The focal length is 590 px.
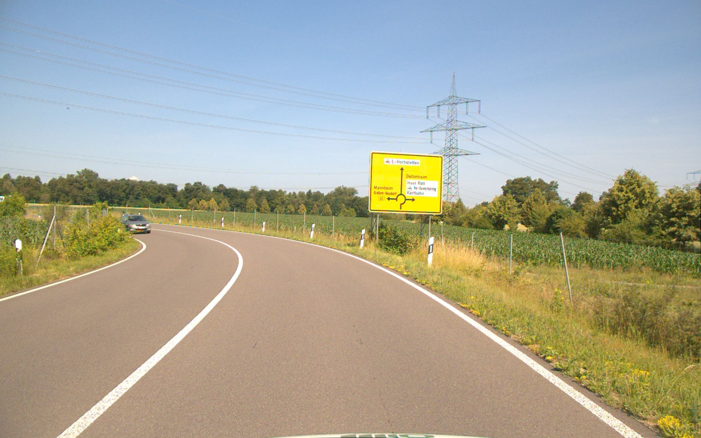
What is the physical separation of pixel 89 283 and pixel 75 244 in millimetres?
8612

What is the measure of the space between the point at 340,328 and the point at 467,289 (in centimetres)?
522

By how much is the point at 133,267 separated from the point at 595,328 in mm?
14335

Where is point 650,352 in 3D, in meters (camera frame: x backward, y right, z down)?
(-7.30, 3.64, 1.62)

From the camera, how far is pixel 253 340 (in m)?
7.33

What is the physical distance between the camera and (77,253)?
805 inches

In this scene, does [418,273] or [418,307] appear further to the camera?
[418,273]

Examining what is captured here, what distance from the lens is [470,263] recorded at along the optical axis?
2009 centimetres

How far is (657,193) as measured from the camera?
58299 millimetres

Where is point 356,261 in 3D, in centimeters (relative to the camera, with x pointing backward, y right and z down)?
(-2041, -1, 152)

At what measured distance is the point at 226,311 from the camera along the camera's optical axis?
980cm

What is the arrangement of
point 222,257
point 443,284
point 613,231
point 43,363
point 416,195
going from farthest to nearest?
1. point 613,231
2. point 416,195
3. point 222,257
4. point 443,284
5. point 43,363

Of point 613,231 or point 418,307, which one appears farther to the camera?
point 613,231

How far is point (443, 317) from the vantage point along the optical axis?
365 inches

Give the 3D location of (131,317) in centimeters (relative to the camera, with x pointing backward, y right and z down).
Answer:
(-930, -354, 153)

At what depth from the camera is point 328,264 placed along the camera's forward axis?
19.3 m

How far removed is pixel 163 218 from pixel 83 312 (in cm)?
5964

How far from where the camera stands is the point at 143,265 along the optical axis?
64.9ft

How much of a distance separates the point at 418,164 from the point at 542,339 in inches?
800

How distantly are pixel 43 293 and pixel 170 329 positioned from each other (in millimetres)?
5794

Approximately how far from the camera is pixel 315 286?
13.2 m

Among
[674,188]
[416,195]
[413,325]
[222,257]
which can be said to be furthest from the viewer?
[674,188]

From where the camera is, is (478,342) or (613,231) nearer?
(478,342)
